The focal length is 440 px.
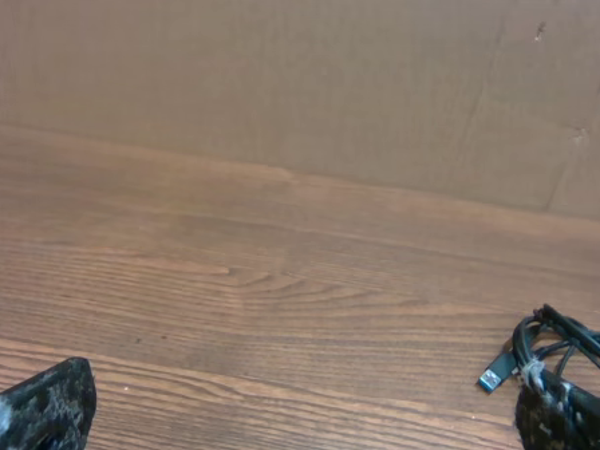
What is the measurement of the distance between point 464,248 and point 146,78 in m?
0.455

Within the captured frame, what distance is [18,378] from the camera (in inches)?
10.96

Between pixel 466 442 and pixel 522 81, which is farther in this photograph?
pixel 522 81

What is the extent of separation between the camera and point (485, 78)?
0.538 metres

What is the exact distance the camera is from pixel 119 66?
0.577m

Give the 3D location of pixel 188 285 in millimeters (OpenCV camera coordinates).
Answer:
(-96, 52, 375)

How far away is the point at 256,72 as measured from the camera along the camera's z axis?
56.3 cm

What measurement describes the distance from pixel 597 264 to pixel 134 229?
20.33 inches

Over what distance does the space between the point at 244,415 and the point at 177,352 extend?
7.1cm

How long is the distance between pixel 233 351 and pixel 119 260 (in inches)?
5.91

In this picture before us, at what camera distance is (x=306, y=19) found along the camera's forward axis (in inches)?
20.78

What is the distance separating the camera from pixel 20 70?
1.944 ft

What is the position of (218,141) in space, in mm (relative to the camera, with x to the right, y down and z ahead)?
(-113, -116, 612)

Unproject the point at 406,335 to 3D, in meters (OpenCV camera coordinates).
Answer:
(0.087, 0.091, 0.353)

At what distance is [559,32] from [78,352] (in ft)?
1.952

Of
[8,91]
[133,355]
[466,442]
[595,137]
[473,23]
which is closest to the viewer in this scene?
[466,442]

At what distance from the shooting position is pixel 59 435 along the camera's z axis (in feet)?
0.274

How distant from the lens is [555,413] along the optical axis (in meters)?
0.080

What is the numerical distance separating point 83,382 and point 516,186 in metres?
0.623

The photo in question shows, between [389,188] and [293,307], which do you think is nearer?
[293,307]

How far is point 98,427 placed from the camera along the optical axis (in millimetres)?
256

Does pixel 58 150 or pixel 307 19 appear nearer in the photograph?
pixel 307 19

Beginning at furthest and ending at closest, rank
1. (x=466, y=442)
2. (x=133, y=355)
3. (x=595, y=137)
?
1. (x=595, y=137)
2. (x=133, y=355)
3. (x=466, y=442)
